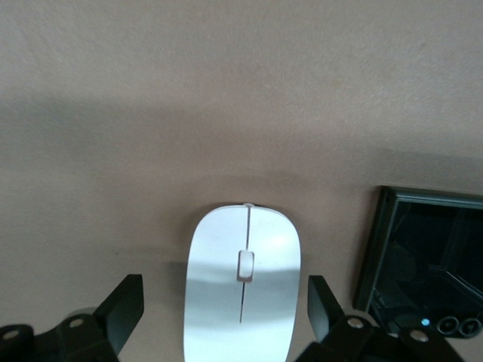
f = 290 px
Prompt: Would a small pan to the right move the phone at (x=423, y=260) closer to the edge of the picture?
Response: No.

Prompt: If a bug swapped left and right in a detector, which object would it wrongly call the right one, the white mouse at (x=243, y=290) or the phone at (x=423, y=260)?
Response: The white mouse.

